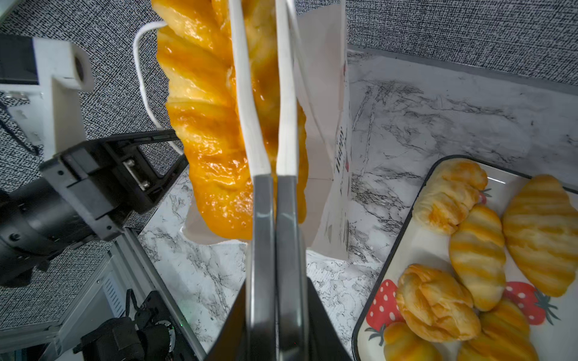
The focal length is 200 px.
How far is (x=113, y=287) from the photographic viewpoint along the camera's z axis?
521 millimetres

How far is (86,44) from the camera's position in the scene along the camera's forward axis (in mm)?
385

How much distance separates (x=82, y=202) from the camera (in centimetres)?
14.3

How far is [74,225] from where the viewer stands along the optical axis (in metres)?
0.155

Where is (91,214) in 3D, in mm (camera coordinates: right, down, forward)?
(-136, 28, 146)

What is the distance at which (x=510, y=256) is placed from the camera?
0.284 metres

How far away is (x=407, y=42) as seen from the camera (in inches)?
18.04

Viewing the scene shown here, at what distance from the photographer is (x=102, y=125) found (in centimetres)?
45.3

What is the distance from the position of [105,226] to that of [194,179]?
0.108m

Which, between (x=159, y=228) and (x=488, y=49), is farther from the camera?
(x=159, y=228)

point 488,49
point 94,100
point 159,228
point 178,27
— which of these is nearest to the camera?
point 178,27

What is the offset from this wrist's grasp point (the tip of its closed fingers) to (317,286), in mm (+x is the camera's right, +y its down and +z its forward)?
(67, 137, 263)

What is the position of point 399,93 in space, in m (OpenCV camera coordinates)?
(0.254, -0.160, 0.430)

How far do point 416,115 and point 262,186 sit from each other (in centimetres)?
44.4

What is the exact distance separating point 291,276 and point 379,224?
345 mm

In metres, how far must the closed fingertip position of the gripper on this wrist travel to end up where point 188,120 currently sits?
0.085

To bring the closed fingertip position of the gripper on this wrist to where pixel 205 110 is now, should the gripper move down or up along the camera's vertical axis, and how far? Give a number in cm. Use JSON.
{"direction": "up", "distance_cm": 7.8}

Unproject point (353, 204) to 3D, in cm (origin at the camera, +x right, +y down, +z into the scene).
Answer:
(13.9, 5.6, 38.4)

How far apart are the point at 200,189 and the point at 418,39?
0.557 metres

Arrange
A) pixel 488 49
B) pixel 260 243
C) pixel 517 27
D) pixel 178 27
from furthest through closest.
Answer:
pixel 488 49 > pixel 517 27 > pixel 178 27 > pixel 260 243

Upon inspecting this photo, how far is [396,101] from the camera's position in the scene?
1.397 ft

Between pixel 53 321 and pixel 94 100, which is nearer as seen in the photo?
pixel 94 100

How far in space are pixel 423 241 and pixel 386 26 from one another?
43.8 centimetres

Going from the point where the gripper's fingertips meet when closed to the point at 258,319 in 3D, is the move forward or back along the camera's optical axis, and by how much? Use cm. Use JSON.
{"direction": "back", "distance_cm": 3.5}

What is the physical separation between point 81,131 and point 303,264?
20.6 cm

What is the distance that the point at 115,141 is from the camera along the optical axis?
0.169m
